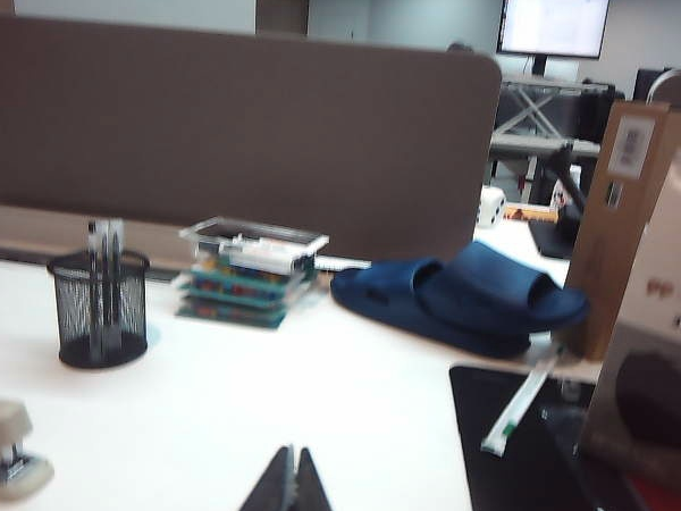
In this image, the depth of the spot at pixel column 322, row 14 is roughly 4388 mm.
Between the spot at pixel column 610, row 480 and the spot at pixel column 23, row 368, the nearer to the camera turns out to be the spot at pixel column 610, row 480.
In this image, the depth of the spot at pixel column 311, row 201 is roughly 794 mm.
